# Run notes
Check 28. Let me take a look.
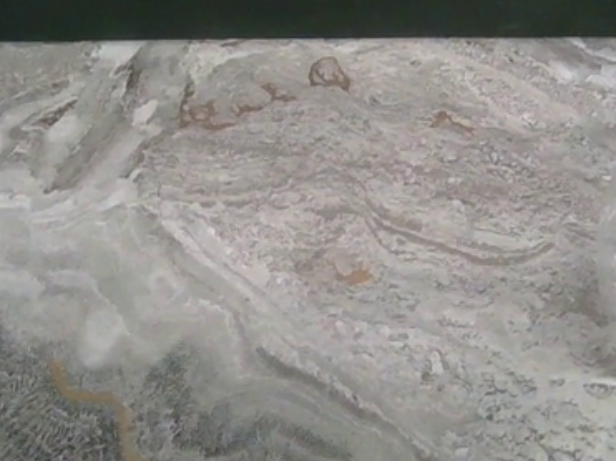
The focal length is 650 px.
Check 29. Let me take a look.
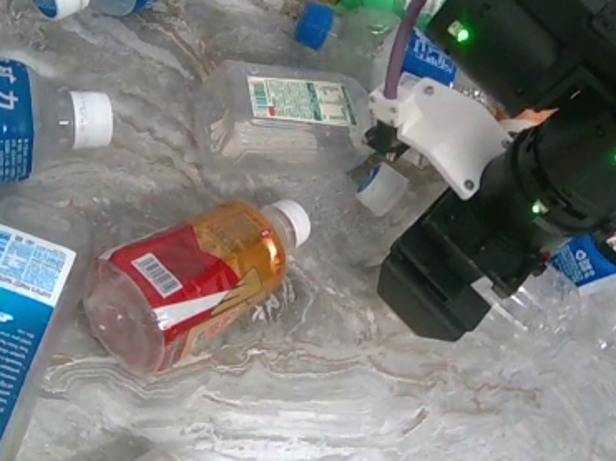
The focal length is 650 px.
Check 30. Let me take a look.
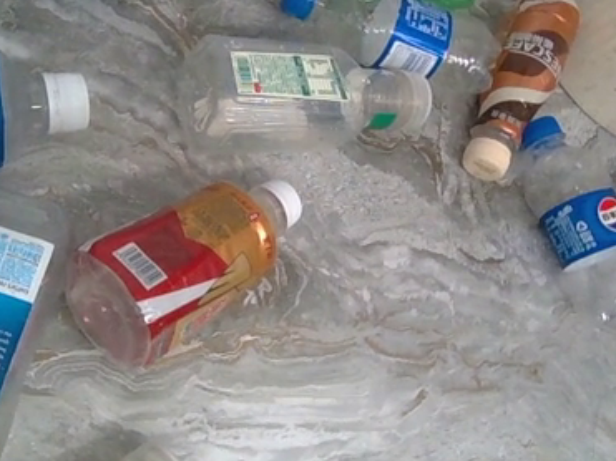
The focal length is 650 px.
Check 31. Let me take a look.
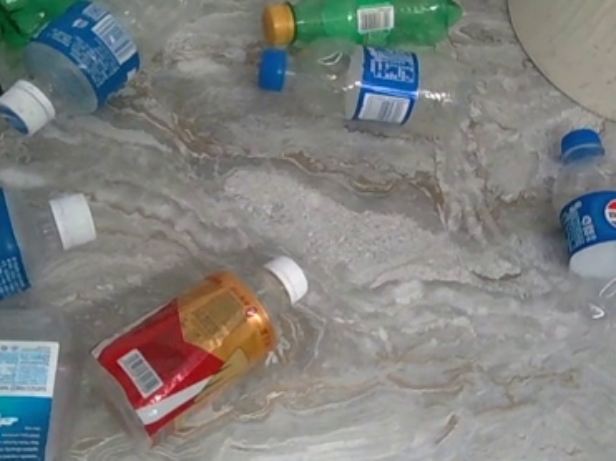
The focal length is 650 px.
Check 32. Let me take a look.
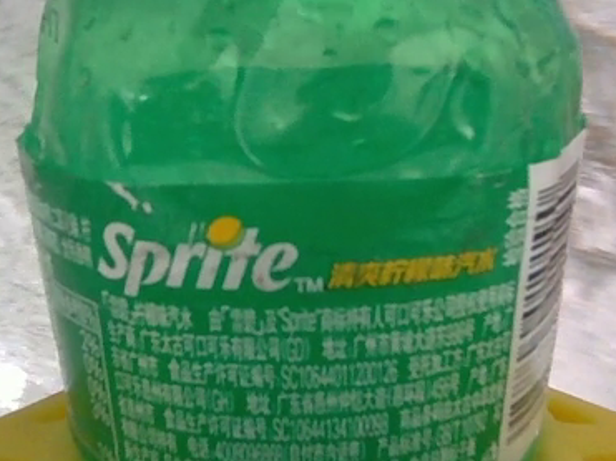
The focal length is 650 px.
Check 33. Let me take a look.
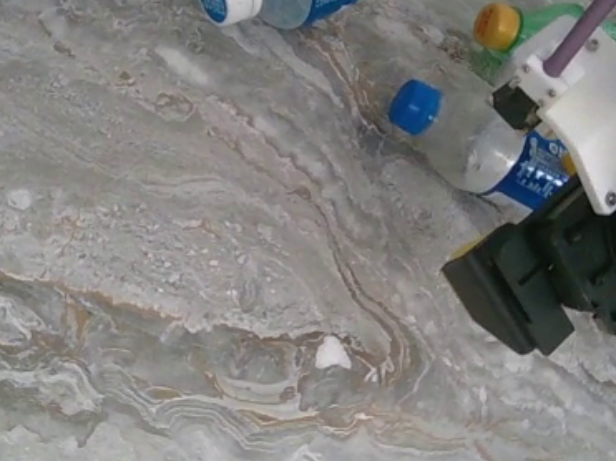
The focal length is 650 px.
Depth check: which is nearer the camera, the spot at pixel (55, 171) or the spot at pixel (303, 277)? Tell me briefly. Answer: The spot at pixel (55, 171) is nearer the lens.
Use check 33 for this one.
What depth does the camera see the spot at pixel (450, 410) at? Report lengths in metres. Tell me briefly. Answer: Estimated at 0.389 m.
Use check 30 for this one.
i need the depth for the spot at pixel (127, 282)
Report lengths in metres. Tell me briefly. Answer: I'd estimate 0.284 m.
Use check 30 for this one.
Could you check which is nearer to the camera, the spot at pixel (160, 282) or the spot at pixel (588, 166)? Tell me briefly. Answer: The closer one is the spot at pixel (160, 282).
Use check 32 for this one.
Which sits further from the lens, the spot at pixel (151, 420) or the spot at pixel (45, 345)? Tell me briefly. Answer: The spot at pixel (45, 345) sits farther back.
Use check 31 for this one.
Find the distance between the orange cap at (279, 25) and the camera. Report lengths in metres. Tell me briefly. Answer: Around 0.476 m.
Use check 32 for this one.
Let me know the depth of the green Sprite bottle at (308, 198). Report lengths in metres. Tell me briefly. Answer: Its depth is about 0.048 m.
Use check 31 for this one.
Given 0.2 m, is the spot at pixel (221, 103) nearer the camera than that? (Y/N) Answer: N
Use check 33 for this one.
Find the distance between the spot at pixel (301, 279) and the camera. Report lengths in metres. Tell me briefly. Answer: 0.363 m.
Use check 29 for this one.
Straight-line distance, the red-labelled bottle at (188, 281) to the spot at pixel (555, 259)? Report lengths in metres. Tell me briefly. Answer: About 0.300 m apart.
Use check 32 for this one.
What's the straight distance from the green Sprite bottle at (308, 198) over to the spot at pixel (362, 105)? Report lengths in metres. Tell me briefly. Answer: About 0.008 m apart.
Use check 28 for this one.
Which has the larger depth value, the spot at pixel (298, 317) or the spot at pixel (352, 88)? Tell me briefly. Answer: The spot at pixel (352, 88) is further away.
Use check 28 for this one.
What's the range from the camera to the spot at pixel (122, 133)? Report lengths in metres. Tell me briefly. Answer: Estimated at 0.200 m.
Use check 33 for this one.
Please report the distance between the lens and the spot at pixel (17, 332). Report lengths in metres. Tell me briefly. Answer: Approximately 0.294 m.
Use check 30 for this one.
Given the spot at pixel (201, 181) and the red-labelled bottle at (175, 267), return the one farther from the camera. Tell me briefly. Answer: Looks like the spot at pixel (201, 181).
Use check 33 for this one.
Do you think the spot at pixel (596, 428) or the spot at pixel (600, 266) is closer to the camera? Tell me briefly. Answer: Should be the spot at pixel (600, 266).
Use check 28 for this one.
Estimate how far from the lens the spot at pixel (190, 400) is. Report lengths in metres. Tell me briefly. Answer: The spot at pixel (190, 400) sits about 0.157 m away.
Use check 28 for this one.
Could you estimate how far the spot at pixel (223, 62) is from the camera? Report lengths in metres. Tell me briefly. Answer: About 0.217 m from the camera.
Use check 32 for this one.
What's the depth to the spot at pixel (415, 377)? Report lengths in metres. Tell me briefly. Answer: The depth is 0.055 m.
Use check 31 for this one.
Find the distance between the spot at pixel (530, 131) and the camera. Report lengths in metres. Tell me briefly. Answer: Its depth is about 0.548 m.
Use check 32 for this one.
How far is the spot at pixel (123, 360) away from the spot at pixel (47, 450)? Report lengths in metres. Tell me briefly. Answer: Around 0.025 m, point to point.
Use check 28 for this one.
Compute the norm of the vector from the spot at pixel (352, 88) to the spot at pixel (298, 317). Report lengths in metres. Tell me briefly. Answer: Straight line: 0.082 m.
